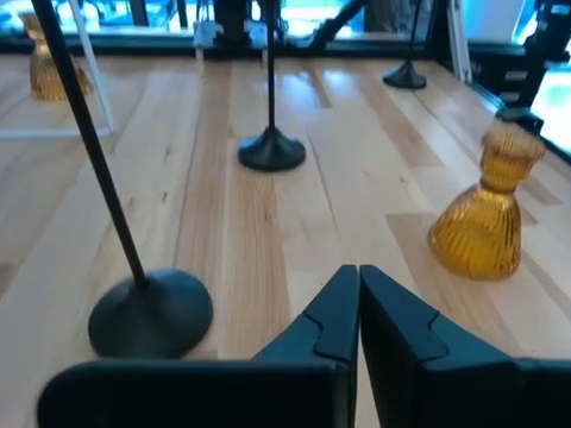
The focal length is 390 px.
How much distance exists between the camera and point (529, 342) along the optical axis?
0.744ft

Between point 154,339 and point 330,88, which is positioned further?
point 330,88

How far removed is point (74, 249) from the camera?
30.0 cm

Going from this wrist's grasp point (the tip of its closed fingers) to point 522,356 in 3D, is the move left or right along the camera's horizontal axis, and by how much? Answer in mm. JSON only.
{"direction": "right", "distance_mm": 124}

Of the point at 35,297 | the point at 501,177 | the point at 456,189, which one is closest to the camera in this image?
the point at 501,177

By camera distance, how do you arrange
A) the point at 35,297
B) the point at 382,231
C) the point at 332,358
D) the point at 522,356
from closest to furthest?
the point at 332,358 → the point at 522,356 → the point at 35,297 → the point at 382,231

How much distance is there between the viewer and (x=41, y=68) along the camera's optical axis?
0.521 m

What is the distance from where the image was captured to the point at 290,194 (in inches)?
14.09

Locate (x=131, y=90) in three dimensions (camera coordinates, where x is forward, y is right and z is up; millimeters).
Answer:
(554, -210, 169)

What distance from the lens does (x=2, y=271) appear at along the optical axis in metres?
0.282

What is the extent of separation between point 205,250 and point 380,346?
0.232 meters

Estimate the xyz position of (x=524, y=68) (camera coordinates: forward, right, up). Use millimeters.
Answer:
(726, 478, 293)

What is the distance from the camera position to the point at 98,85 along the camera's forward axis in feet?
1.373

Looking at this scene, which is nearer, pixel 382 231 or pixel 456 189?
pixel 382 231

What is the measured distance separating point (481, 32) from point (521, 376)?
0.923 m

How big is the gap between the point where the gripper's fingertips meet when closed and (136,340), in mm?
162

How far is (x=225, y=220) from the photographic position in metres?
0.327

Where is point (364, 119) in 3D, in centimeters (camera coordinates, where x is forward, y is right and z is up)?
(49.3, 10.3, 12.3)

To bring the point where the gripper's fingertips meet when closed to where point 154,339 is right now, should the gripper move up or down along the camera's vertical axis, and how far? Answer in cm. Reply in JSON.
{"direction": "down", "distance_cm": 5.0}

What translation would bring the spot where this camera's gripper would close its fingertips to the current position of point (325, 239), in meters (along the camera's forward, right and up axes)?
(0.199, 0.011, 0.000)

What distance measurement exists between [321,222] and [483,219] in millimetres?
127

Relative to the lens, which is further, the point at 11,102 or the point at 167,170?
the point at 11,102

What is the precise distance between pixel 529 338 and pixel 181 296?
22.1 centimetres

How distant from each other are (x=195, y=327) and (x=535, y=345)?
0.211m

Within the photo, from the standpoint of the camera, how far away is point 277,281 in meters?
0.273

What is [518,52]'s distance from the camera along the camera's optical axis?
71.3 cm

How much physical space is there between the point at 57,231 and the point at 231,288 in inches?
6.00
